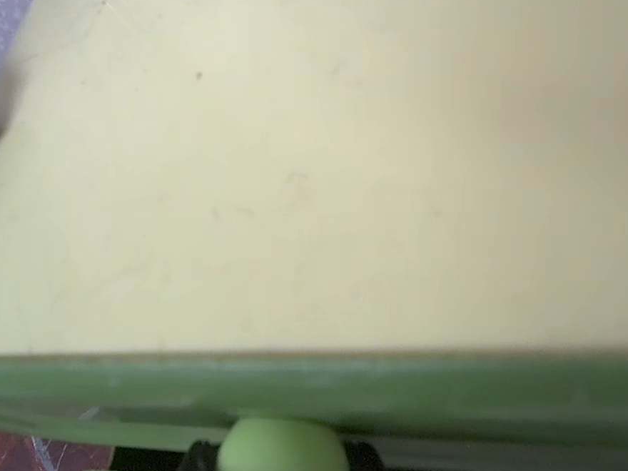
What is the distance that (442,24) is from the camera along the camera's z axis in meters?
0.075

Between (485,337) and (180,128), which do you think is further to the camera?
(180,128)

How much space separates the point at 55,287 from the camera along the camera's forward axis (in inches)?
3.22

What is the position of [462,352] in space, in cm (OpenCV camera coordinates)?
(1.5, 1.1, 5.4)

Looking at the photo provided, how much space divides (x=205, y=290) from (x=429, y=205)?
0.033 metres

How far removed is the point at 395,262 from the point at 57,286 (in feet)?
0.192

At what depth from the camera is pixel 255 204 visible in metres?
0.074

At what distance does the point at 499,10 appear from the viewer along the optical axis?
72mm

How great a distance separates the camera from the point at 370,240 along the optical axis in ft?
0.209

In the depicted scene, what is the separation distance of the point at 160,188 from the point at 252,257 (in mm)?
25

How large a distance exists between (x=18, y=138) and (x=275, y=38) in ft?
0.223

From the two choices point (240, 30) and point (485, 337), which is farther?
point (240, 30)

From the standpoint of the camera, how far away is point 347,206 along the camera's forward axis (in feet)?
0.221

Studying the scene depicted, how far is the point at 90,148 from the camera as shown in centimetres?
9.6

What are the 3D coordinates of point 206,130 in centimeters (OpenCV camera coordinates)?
(-2.0, -1.8, 8.5)

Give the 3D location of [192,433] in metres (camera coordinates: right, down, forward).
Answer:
(-0.026, 0.038, 0.102)

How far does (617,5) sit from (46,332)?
9.6 cm

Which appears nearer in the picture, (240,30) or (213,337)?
(213,337)

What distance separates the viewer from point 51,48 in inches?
4.87

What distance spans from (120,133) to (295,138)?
0.041 meters

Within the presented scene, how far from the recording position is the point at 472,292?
2.20 inches
